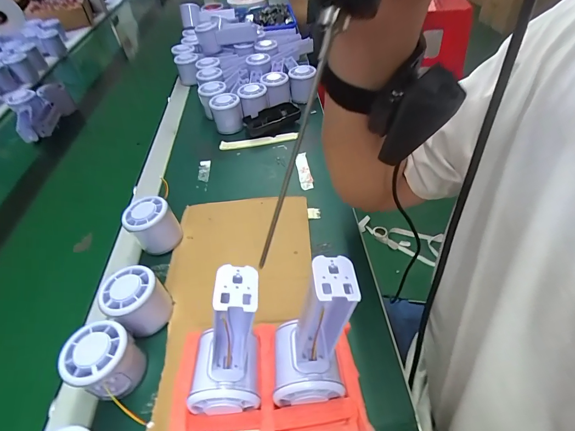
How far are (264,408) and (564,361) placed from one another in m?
0.22

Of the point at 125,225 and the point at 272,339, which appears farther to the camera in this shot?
the point at 125,225

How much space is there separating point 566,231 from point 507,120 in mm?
101

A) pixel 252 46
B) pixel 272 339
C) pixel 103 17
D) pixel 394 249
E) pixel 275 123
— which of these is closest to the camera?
pixel 272 339

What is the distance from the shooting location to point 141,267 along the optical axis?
13.71 inches

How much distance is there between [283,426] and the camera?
250 millimetres

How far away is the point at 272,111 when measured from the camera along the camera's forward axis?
0.62m

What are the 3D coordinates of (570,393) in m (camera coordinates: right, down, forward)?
(0.190, 0.120, 0.221)

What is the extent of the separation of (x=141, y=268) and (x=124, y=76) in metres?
1.26

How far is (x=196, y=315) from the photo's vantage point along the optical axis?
0.36 metres

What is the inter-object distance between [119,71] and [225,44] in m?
0.76

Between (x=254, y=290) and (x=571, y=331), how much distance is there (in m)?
0.21

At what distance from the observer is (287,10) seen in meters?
1.04

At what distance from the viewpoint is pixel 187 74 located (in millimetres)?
731

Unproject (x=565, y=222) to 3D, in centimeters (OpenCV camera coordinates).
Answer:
(18.3, 0.5, 21.6)

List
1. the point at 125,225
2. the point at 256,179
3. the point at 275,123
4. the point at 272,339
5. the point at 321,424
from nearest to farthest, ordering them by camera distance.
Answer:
the point at 321,424 < the point at 272,339 < the point at 125,225 < the point at 256,179 < the point at 275,123

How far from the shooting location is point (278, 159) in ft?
1.82

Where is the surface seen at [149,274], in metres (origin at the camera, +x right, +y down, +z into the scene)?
(-0.144, 0.062, 0.342)

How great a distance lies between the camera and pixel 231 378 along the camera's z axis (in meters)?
0.25

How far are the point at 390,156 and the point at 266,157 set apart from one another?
348 millimetres

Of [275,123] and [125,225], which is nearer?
[125,225]

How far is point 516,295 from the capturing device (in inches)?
10.03

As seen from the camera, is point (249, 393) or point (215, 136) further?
point (215, 136)
